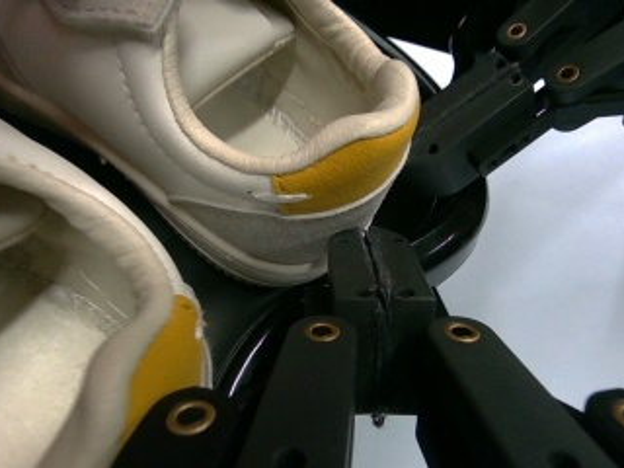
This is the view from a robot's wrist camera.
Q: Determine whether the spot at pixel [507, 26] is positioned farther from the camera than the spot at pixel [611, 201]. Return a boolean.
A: False
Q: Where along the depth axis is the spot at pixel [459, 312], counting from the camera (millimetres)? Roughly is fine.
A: 241 millimeters
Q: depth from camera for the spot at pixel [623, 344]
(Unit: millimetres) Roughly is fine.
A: 227 millimeters
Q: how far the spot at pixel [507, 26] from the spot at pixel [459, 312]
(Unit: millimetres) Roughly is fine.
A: 162 millimeters
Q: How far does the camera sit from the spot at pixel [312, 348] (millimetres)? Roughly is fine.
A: 63 millimeters
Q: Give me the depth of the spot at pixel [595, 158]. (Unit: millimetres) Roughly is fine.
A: 318 millimeters
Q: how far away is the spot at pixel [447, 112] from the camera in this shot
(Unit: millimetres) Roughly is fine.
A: 120 millimeters
